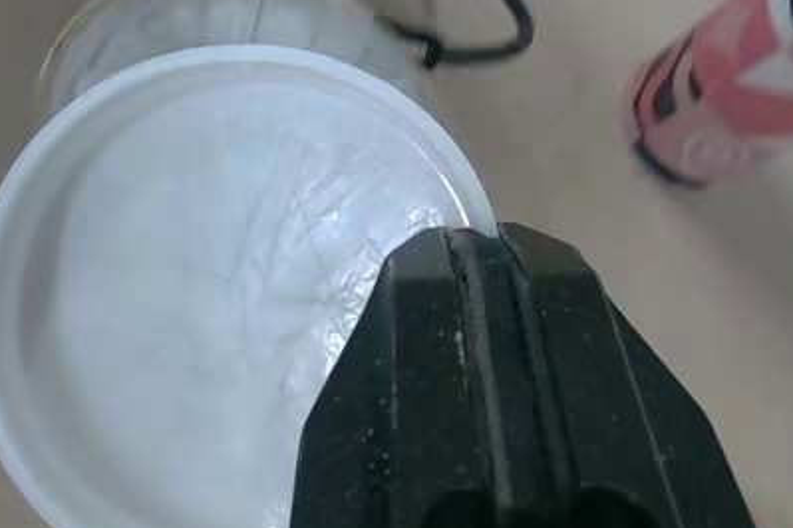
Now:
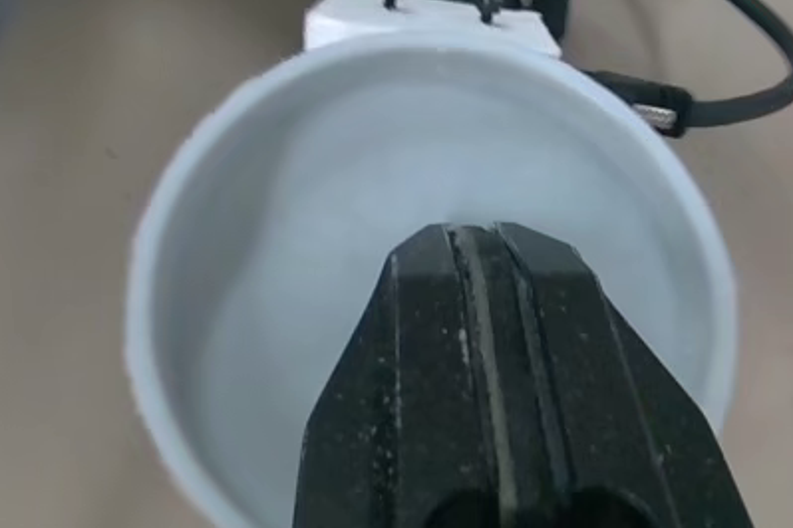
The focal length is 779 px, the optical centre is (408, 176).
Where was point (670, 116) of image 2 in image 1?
[423, 58]
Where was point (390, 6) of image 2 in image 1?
out of view
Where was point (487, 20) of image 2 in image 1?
out of view
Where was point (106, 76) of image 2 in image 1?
out of view
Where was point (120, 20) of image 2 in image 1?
out of view
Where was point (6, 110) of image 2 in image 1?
out of view
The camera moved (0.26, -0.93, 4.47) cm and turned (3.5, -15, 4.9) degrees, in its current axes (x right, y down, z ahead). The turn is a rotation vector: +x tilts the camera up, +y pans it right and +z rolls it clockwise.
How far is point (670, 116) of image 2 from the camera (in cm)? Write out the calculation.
Match in image 1: (423, 58)
Lens distortion: small
Without the rotation = (423, 58) rotated by (-3.5, 15, -4.9) degrees = (623, 93)
Parallax in x = 623 - 670 = -47 px
Pixels from centre = 623 - 408 = 215 px
Depth = (focal length * move right - pixels from centre * move ahead) / parallax = (779 * 0.26 - 215 * 4.47) / (-47) = (202.54 - 961.05) / (-47) = -758.51 / (-47) = 16.1 cm
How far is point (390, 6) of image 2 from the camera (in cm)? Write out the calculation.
Match in image 1: out of view, so can't triangulate
Depth ≈ 16.1 cm
